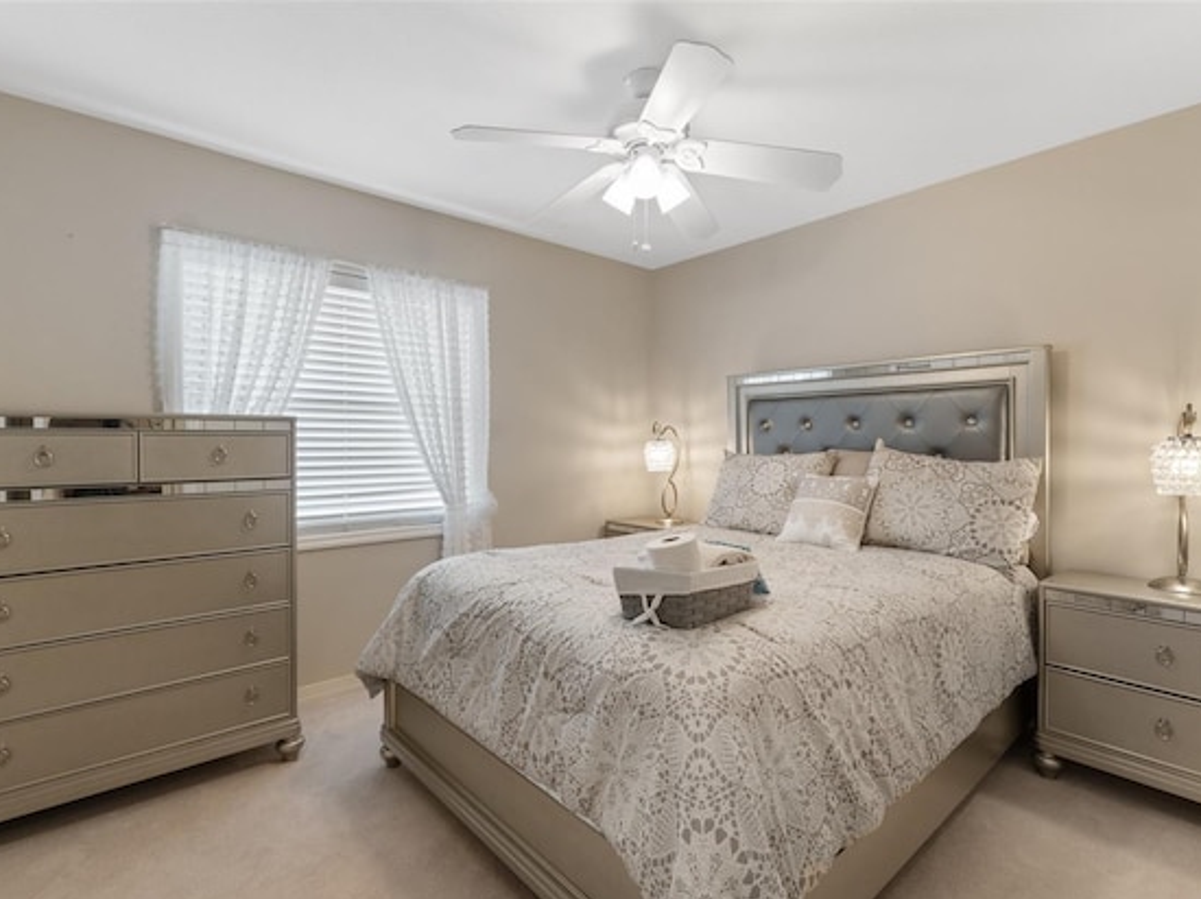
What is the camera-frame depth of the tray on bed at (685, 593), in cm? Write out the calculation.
Edge pixels: (614, 583), (758, 574)
Real size across the view ≈ 35.4 cm
Size in the image = sqrt((758 - 614)^2 + (583 - 574)^2) = 144 px
Focal length ≈ 610 px
Distance = focal length * real size / size in the image = 610 * 35.4 / 144 = 150.0 cm
